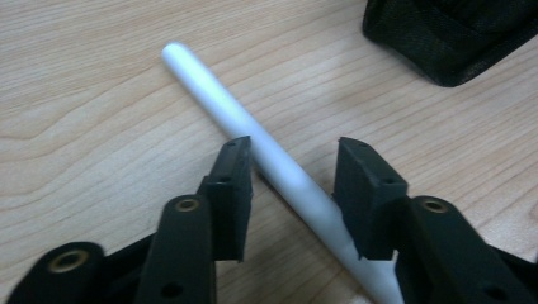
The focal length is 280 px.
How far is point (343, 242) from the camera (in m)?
0.085
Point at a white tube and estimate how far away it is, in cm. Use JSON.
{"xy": [301, 193], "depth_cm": 9.3}
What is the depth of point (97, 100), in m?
0.124
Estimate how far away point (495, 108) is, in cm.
12.5
